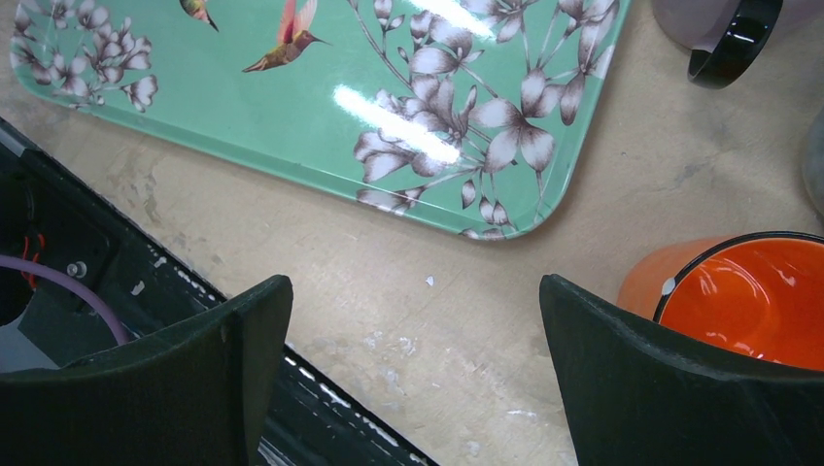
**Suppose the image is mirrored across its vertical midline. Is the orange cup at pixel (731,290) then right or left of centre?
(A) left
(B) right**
A

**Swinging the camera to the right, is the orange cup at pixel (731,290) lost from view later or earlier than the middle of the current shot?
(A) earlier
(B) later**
B

